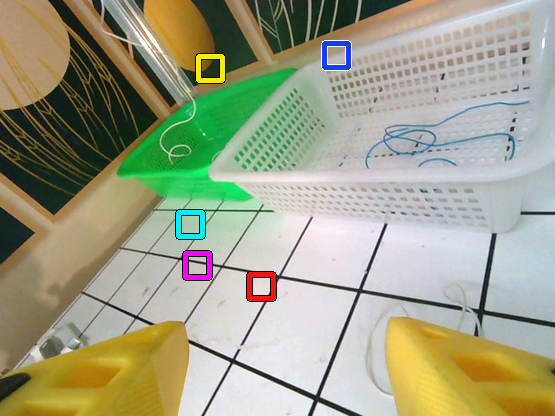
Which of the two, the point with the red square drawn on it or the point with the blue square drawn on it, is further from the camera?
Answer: The farther one is the point with the blue square drawn on it.
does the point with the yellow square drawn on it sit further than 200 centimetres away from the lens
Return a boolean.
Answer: false
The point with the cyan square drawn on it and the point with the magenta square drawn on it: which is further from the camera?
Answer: The point with the cyan square drawn on it, by depth.
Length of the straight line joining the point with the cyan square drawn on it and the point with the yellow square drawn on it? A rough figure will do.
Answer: I'd say 38 centimetres.
